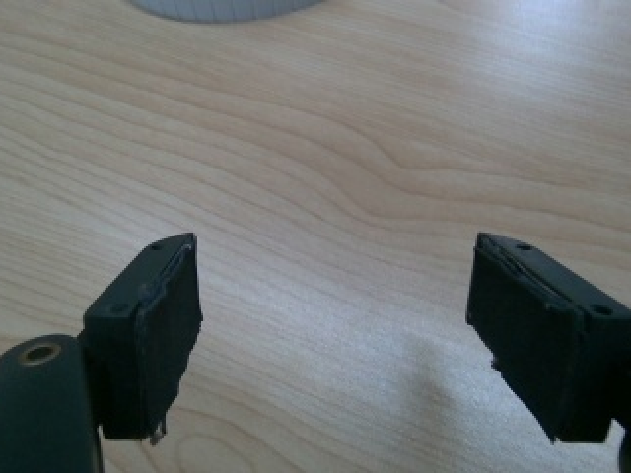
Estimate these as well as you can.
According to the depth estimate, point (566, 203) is 0.156 metres from the camera.
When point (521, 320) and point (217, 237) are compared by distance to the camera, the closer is point (521, 320).
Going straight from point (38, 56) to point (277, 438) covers 0.218 metres.
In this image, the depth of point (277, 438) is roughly 0.122 metres.
